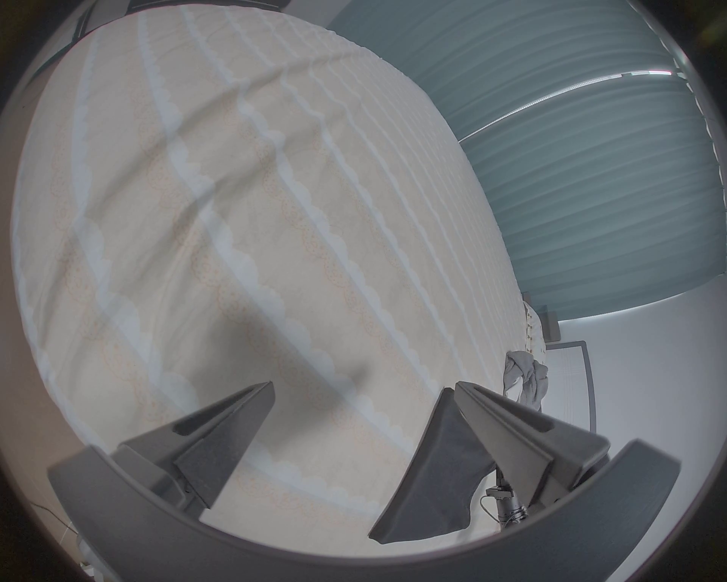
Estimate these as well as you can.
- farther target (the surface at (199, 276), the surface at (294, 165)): the surface at (294, 165)
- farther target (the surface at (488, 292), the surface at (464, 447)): the surface at (488, 292)
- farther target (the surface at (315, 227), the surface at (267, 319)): the surface at (315, 227)
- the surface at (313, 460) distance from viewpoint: 11.3 cm
